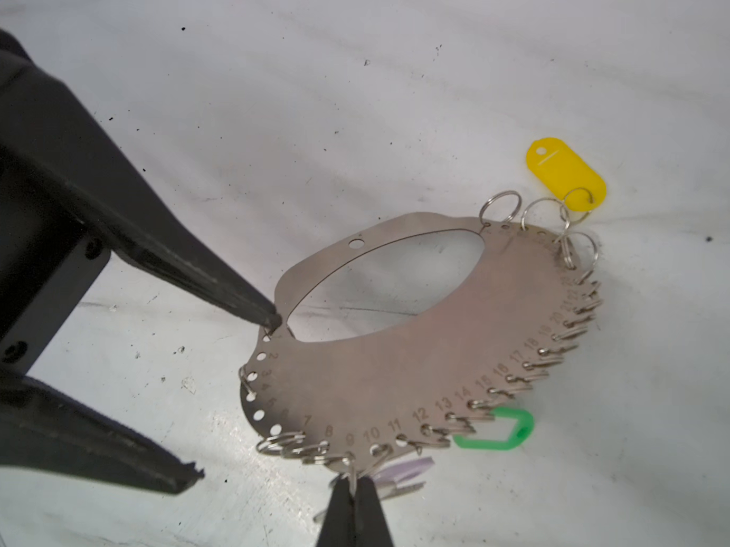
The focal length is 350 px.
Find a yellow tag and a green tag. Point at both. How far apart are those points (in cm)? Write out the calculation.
Yellow tag: pixel (556, 163), depth ≈ 19.9 cm
Green tag: pixel (524, 418), depth ≈ 17.9 cm
Gap in the image plane ≈ 13.1 cm
Depth gap = 19.9 - 17.9 = 2.0 cm
Total distance = √(gap in the image plane² + depth gap²) = √(13.1² + 2.0²) = 13.3 cm
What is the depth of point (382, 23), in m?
0.25
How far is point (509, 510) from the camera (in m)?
0.17
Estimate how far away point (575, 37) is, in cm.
21.0
